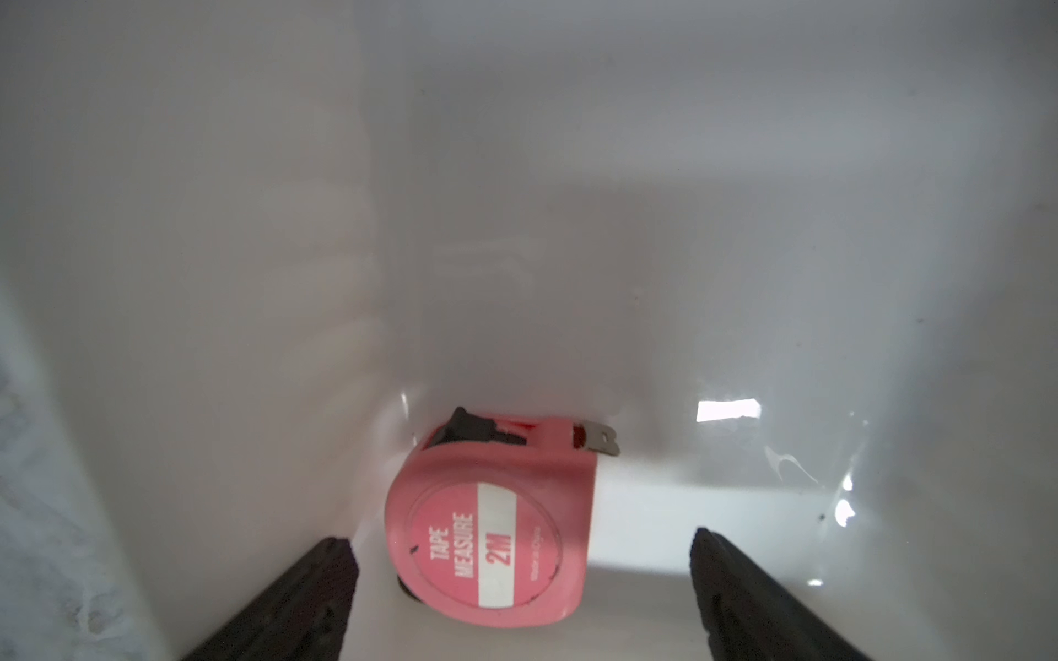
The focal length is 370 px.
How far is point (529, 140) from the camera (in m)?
0.09
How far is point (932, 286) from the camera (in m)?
0.09
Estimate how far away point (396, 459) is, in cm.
11.8
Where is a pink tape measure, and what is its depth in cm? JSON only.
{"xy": [494, 487], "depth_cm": 9.5}
